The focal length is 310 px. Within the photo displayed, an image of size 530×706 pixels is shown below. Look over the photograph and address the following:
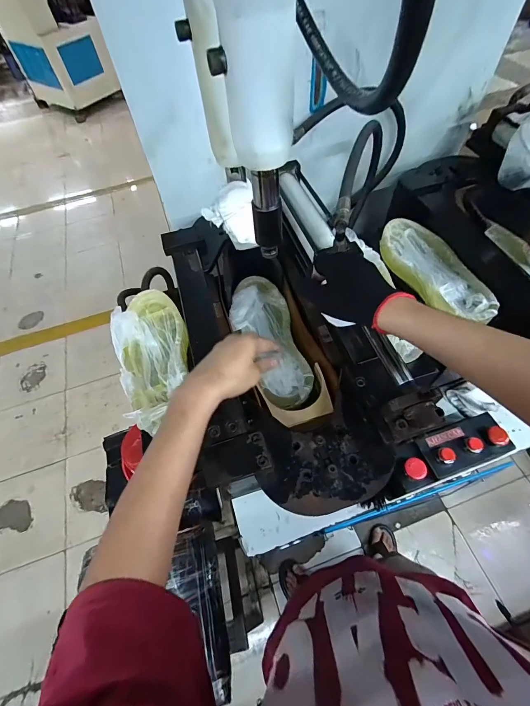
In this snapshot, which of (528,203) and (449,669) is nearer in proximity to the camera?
(449,669)

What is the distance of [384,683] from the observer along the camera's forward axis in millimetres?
245

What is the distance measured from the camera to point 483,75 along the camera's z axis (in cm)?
72.6

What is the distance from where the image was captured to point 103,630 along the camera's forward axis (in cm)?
23.0

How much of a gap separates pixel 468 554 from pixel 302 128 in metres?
1.584

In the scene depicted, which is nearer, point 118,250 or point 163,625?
point 163,625

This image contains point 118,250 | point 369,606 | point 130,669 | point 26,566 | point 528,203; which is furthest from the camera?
point 118,250

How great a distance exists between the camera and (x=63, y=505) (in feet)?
4.869

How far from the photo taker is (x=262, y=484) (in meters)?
0.401

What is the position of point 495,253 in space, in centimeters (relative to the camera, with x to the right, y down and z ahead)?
(43.7, -18.8, 59.0)

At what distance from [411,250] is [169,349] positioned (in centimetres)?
55.1

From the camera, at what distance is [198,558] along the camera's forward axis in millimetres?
681

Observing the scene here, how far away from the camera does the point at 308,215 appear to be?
553 millimetres

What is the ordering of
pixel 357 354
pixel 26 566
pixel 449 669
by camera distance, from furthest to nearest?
pixel 26 566
pixel 357 354
pixel 449 669

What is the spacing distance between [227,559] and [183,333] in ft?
2.651

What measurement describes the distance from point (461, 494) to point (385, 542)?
1.275 ft

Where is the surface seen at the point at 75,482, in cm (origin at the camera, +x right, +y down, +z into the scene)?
(-90.2, 61.4, 148.3)

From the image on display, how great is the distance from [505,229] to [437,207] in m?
0.176

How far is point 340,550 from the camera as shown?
126.3 cm

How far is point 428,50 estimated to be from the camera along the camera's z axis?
2.227ft

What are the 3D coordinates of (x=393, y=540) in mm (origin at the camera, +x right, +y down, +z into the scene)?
(518, 753, 1254)

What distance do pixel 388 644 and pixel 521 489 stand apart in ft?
4.821
